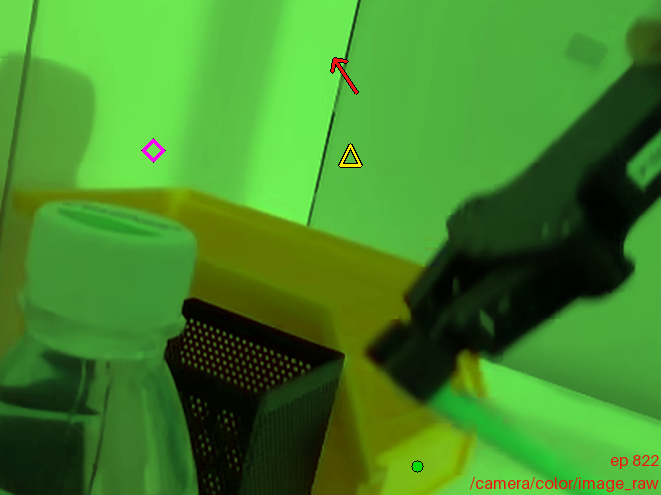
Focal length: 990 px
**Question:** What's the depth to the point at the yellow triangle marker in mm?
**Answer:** 878 mm

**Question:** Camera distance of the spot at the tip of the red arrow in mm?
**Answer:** 840 mm

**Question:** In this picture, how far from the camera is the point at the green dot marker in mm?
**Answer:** 446 mm

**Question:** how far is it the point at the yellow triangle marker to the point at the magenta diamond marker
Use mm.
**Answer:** 279 mm

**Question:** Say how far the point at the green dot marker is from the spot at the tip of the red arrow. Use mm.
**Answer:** 472 mm

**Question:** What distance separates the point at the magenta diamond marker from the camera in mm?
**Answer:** 632 mm

